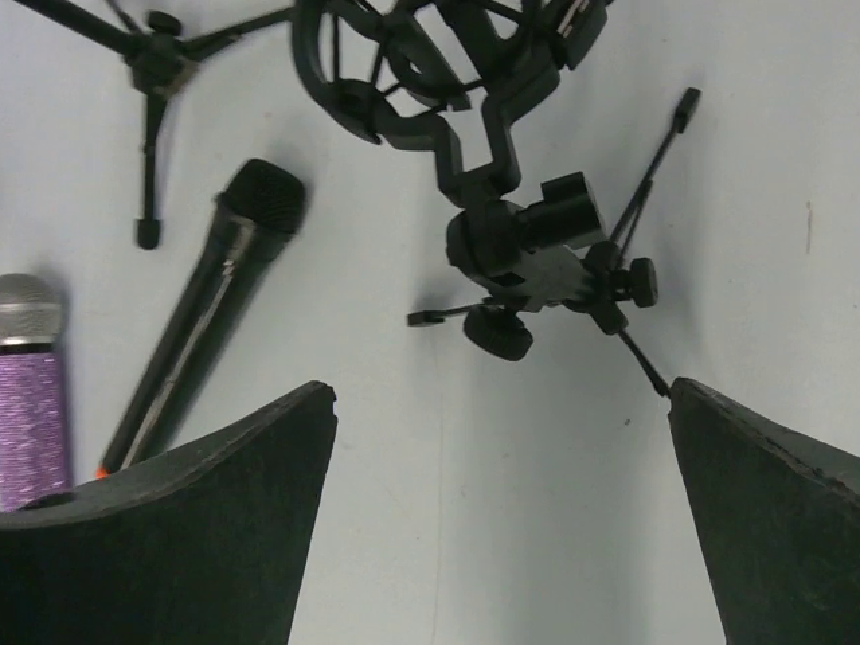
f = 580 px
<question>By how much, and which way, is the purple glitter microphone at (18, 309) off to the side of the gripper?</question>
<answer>Best guess: 0.339 m left.</answer>
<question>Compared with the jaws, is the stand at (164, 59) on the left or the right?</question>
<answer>Pretty sure it's left.</answer>
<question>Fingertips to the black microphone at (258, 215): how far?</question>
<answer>Around 0.249 m, I'd say.</answer>
